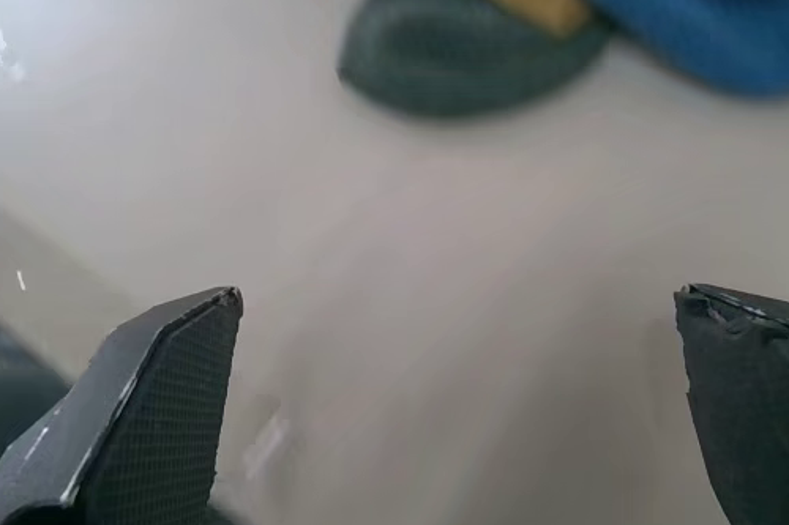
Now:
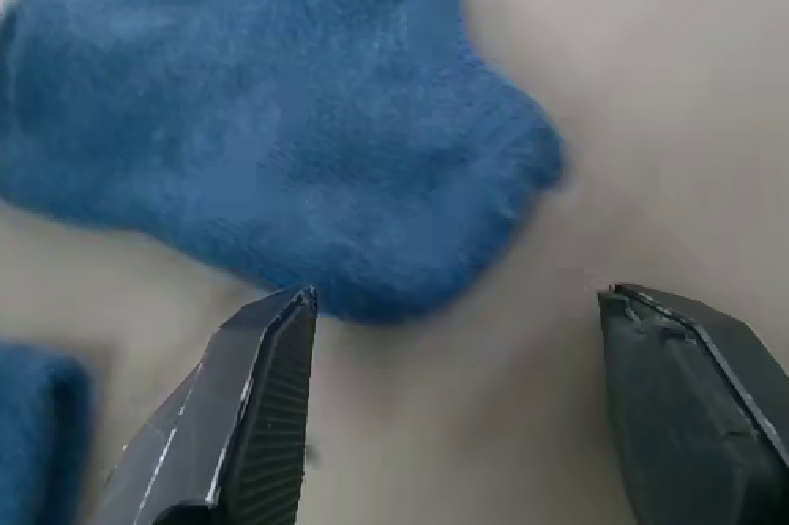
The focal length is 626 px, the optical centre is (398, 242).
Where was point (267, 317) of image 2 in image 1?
on the gripper
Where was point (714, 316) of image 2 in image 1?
on the gripper
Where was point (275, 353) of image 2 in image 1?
on the gripper
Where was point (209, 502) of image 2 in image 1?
on the gripper
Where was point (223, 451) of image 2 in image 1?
on the gripper
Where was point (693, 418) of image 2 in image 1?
on the gripper
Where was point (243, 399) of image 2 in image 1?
on the gripper
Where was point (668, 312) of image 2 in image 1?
on the gripper
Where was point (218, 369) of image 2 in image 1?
on the gripper
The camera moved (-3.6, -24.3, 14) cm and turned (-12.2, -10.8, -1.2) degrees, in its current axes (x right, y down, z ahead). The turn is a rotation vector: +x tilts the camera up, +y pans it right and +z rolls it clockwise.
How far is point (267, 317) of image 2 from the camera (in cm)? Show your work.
Match in image 1: it moves with the camera, so can't triangulate
Depth by eye ≈ 8.1 cm
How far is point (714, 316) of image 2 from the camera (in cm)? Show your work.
Match in image 1: it moves with the camera, so can't triangulate
Depth by eye ≈ 7.6 cm
